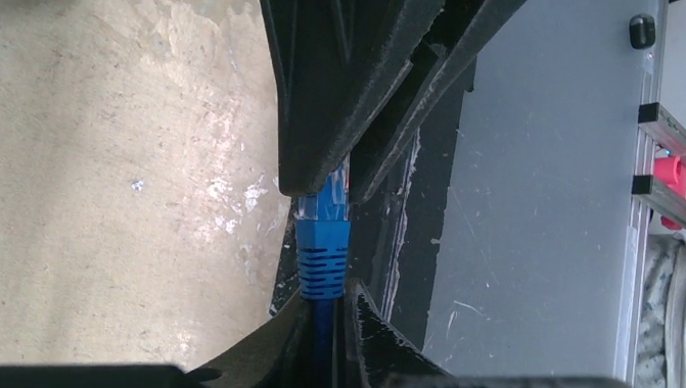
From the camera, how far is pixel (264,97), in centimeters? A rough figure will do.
30 centimeters.
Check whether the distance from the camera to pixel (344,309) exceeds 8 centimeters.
Yes.
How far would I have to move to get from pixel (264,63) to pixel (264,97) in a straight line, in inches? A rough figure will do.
1 inch.
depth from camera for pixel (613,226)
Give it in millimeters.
599 millimeters.
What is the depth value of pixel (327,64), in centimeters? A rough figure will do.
10 centimeters.
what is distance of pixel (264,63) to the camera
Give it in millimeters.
297 millimeters.
